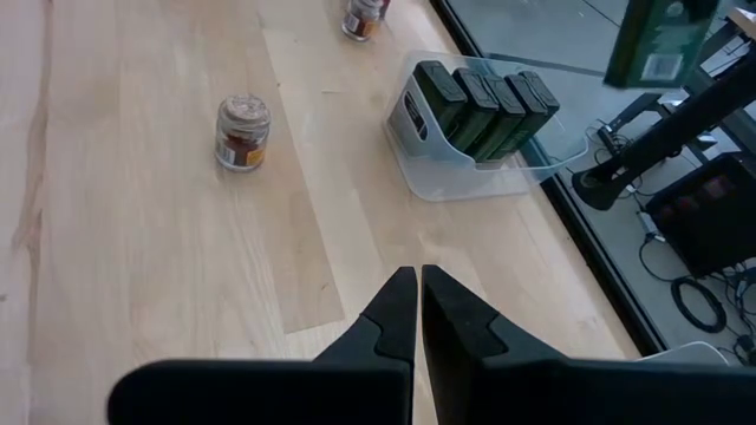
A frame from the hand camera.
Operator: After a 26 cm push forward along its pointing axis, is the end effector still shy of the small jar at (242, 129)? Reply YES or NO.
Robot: NO.
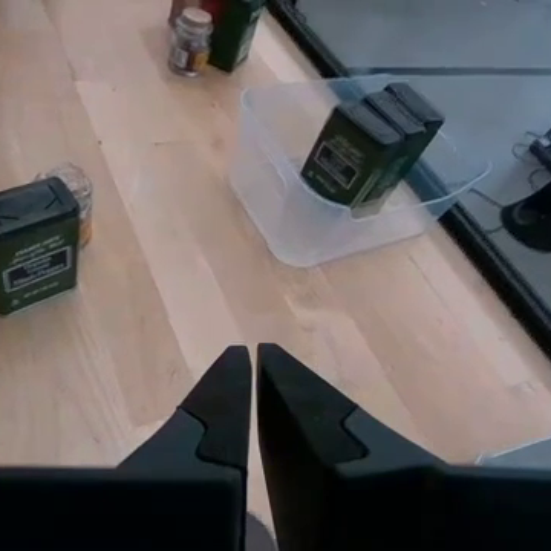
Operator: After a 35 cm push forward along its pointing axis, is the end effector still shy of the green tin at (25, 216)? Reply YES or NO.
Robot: NO.
